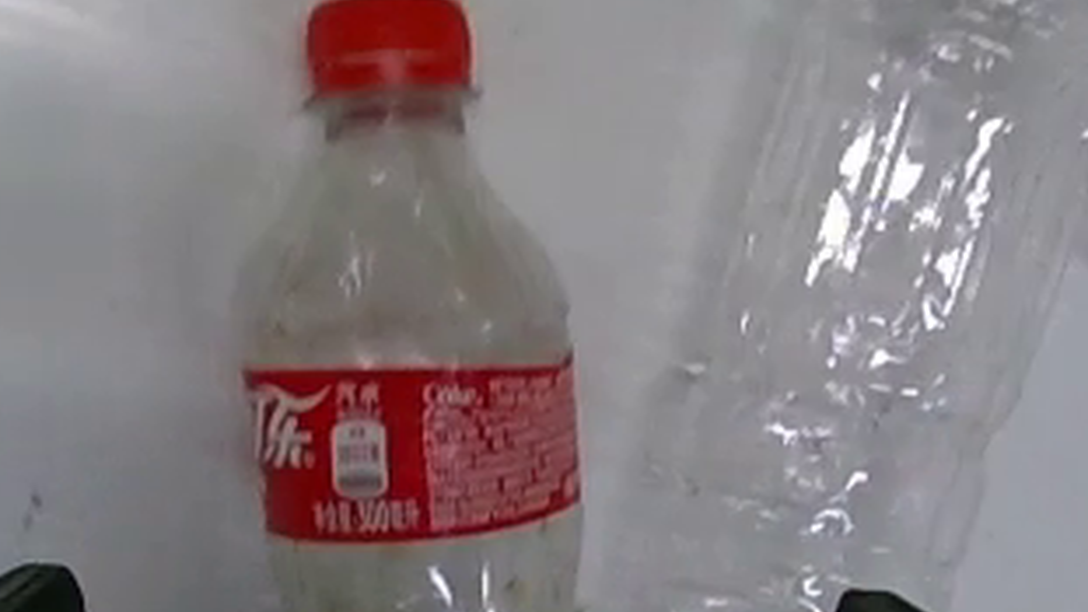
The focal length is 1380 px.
I'd like to know the width of the red label. [cm] -> Maybe 3 cm.
length the red label please
[cm] -> Maybe 6 cm.
